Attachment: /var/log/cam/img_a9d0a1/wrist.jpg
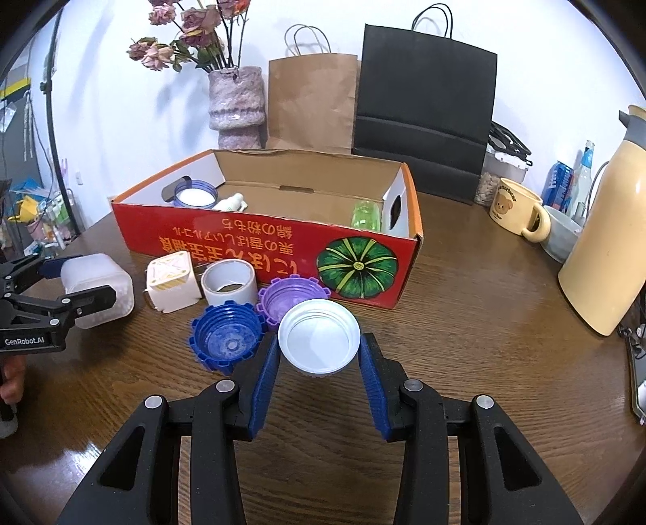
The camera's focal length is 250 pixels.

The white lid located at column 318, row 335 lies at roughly 11.7 cm from the camera.
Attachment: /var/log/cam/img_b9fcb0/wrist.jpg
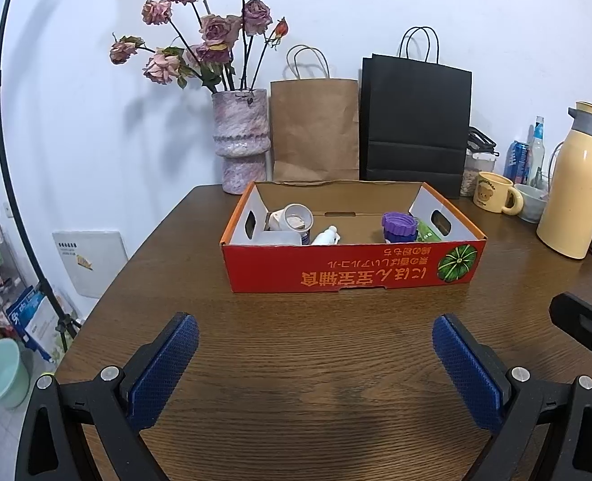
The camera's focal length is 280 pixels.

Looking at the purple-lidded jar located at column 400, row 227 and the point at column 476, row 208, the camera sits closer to the purple-lidded jar located at column 400, row 227.
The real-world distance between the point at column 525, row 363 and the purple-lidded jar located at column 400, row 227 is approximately 25.0 cm.
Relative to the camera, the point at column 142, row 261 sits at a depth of 39.4 cm.
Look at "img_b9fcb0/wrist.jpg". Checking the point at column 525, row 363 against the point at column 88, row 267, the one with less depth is the point at column 525, row 363.
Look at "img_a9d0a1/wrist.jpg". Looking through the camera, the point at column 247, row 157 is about 37.0 cm away.
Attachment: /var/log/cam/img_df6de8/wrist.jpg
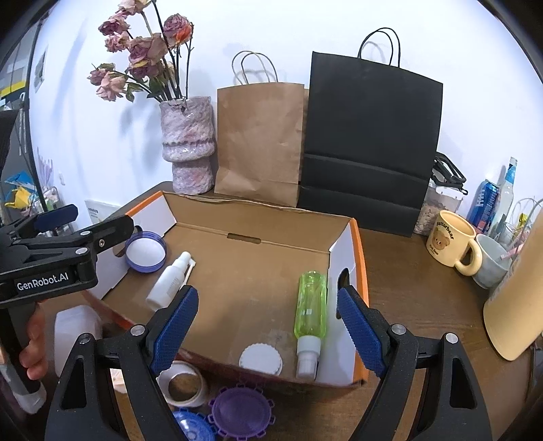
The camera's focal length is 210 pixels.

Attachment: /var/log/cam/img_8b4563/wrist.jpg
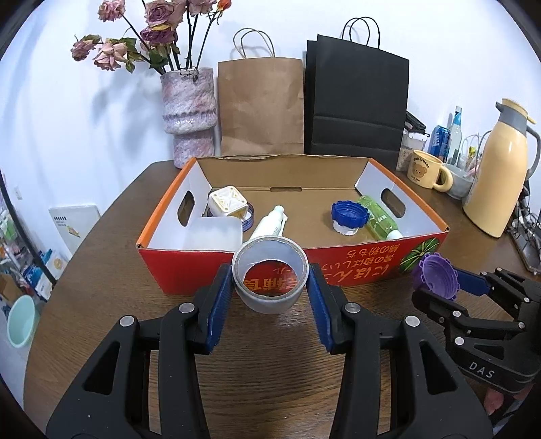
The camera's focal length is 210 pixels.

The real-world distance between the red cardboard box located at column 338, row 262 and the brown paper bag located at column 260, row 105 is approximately 40.2 cm.
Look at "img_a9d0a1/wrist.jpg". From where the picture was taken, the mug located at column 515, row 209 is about 31.5 cm away.
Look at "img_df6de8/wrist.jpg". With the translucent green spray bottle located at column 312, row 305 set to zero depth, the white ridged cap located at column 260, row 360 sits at -3.8 cm.
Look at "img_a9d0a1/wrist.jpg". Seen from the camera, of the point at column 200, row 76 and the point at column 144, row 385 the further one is the point at column 200, row 76.
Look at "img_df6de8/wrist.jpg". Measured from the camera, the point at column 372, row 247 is 33.5 cm away.
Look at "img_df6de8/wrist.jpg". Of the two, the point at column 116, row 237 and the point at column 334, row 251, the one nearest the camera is the point at column 116, row 237.
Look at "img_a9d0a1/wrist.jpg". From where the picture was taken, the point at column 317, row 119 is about 43.7 cm away.
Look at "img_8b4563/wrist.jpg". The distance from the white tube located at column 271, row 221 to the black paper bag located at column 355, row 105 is 35.1 cm.
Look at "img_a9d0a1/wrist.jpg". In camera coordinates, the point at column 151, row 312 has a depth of 18.1 cm.
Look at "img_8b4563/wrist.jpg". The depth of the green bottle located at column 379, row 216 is 26.5 cm.
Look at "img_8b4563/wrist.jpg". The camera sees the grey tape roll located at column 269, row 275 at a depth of 17.4 cm.
